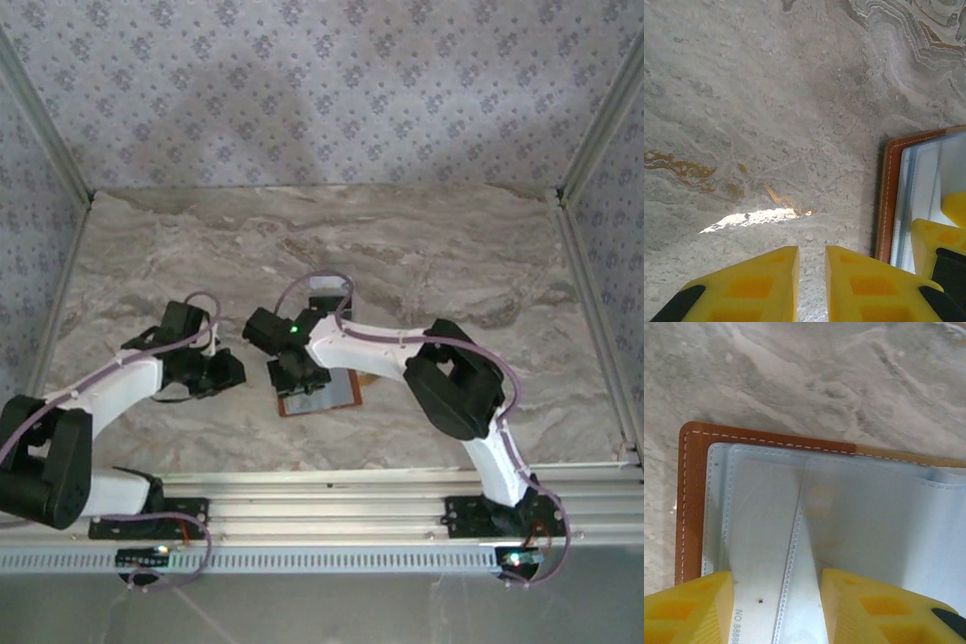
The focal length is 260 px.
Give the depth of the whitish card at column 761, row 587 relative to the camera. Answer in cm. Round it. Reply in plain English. The camera is separated from the whitish card at column 761, row 587 by 10 centimeters.
